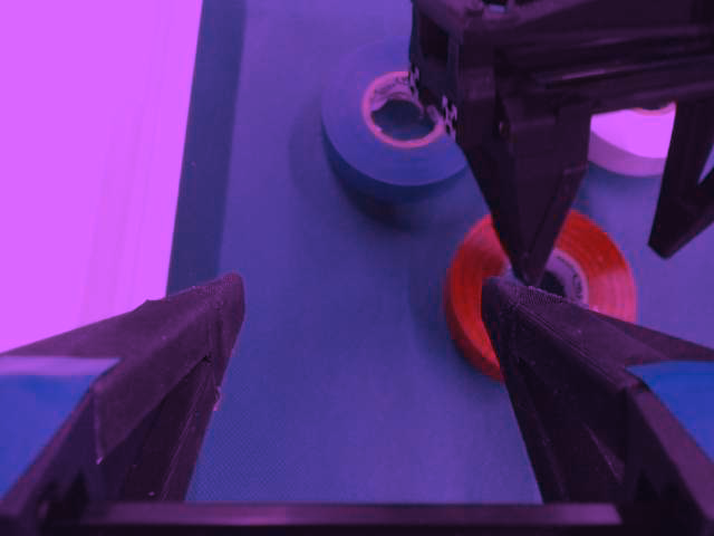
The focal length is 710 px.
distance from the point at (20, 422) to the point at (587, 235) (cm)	23.6
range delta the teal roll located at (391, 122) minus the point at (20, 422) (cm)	22.1
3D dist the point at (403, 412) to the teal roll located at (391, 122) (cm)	12.6
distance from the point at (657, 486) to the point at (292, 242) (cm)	21.6
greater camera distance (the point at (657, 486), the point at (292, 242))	point at (292, 242)
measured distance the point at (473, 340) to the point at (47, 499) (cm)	19.6
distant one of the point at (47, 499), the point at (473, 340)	point at (473, 340)
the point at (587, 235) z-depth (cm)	28.1
